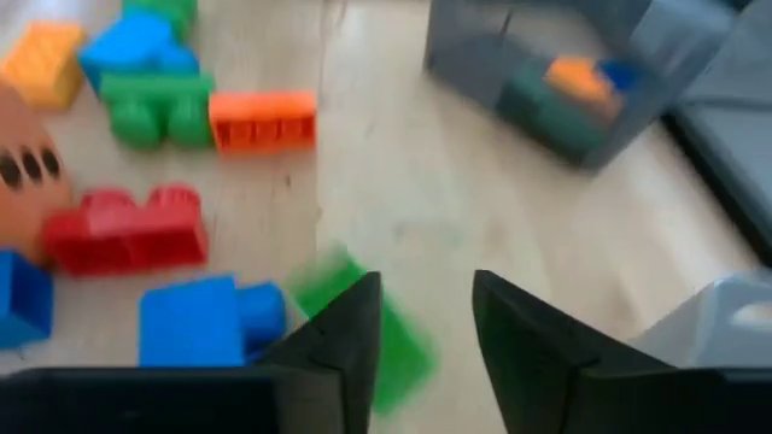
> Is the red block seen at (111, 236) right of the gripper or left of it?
left
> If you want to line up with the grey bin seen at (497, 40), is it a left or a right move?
right
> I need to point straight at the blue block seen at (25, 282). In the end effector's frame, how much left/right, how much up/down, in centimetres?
left by 16.9 centimetres; down by 3.0 centimetres
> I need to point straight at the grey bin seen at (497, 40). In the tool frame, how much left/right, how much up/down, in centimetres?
right by 6.6 centimetres; up by 7.7 centimetres
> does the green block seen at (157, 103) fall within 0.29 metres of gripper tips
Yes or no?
yes
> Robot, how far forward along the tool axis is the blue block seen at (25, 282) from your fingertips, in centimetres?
5.3 centimetres
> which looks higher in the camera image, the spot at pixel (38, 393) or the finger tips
the finger tips
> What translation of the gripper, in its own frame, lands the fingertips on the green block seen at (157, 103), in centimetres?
left by 15.2 centimetres; up by 3.8 centimetres; forward by 15.1 centimetres
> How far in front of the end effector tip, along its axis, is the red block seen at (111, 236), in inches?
2.7 inches
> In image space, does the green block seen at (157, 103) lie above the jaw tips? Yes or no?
yes
